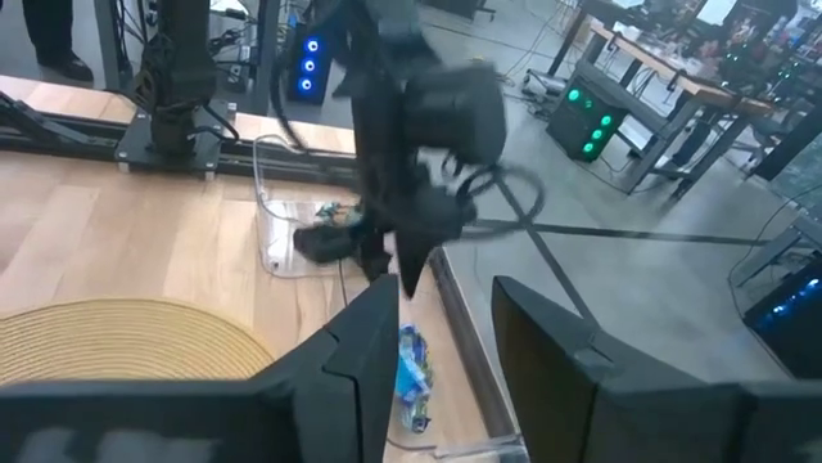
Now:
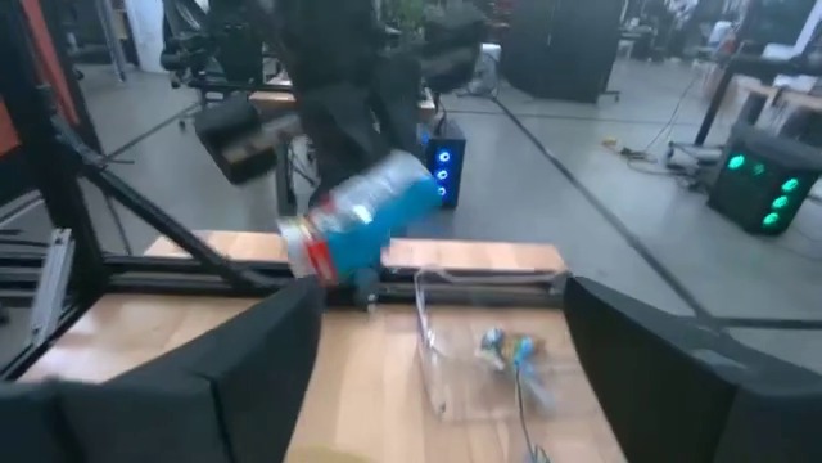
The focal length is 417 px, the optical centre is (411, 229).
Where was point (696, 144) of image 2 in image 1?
[548, 75]
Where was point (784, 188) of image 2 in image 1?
[602, 122]
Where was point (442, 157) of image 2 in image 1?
[310, 46]
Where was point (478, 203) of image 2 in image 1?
[344, 102]
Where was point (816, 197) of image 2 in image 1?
[621, 133]
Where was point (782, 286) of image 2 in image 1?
[584, 202]
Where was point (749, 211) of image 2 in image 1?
[574, 139]
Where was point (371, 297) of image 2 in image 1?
[210, 165]
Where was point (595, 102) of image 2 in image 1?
[472, 17]
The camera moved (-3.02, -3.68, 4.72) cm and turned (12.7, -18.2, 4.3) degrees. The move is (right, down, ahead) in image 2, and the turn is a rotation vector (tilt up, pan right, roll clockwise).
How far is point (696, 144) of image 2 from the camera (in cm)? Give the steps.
Same point in image 1: (548, 75)
Lens distortion: small
Without the rotation = (548, 75) rotated by (-12.7, 18.2, -4.3) degrees = (692, 142)
Parallax in x = 692 - 696 = -4 px, too small to triangulate
Depth by eye ≈ 391.5 cm
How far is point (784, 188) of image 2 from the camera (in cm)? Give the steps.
Same point in image 1: (602, 122)
Lens distortion: small
Without the rotation = (602, 122) rotated by (-12.7, 18.2, -4.3) degrees = (776, 182)
Parallax in x = 776 - 784 = -8 px, too small to triangulate
Depth by eye ≈ 261.1 cm
